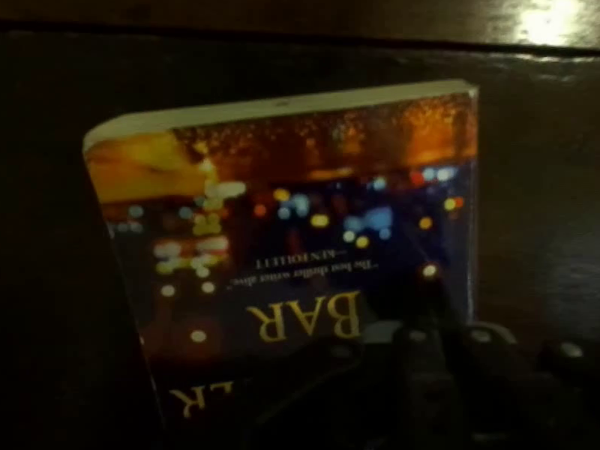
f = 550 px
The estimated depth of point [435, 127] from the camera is 14.3 cm.
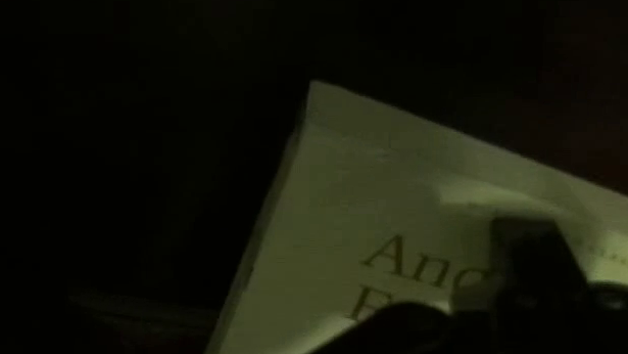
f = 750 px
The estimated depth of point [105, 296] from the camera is 22.3 cm.
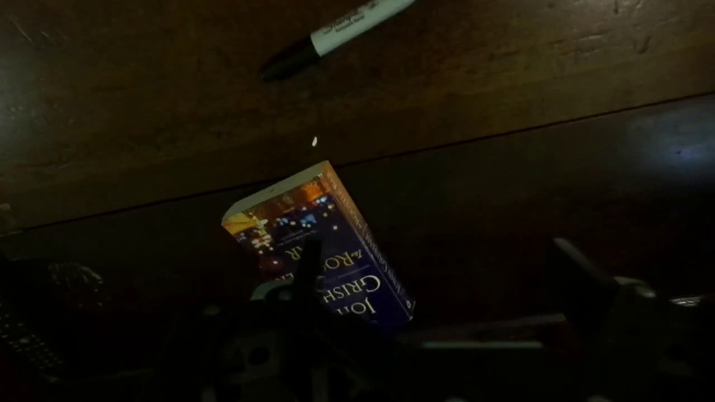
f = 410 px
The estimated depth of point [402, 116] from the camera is 34.1 cm.
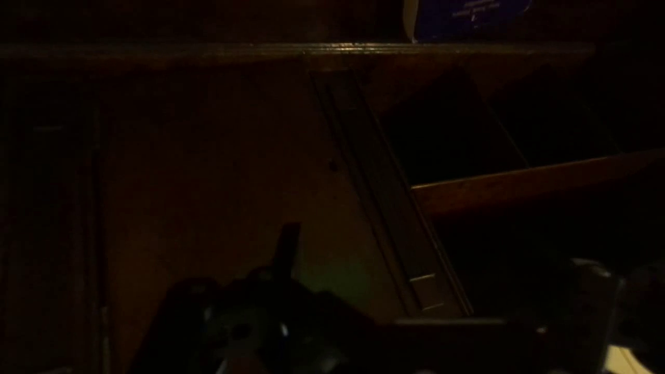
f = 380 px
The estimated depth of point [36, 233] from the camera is 20.2 cm.
